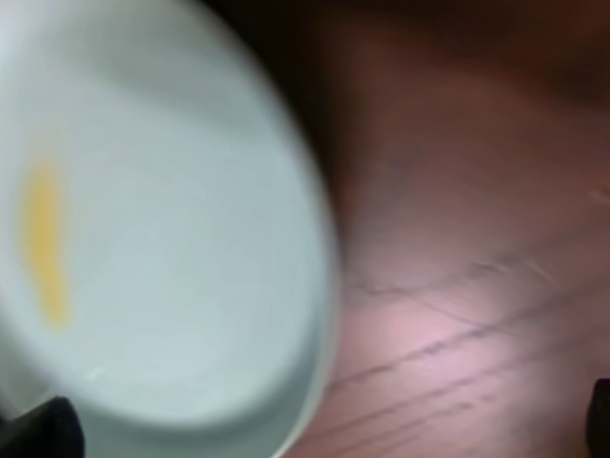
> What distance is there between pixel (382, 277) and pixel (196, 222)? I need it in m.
0.071
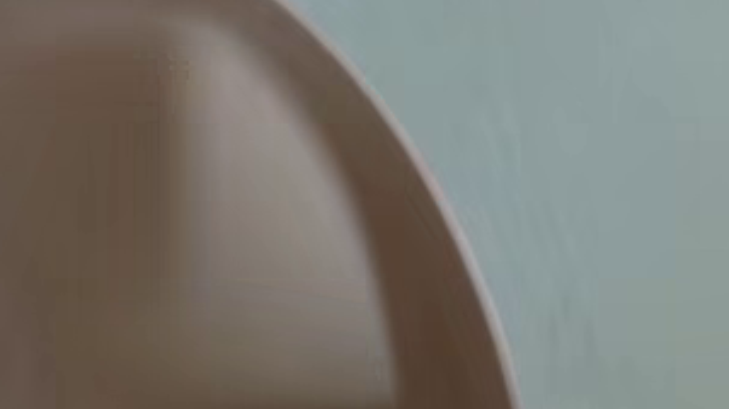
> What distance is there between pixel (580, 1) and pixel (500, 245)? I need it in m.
0.200
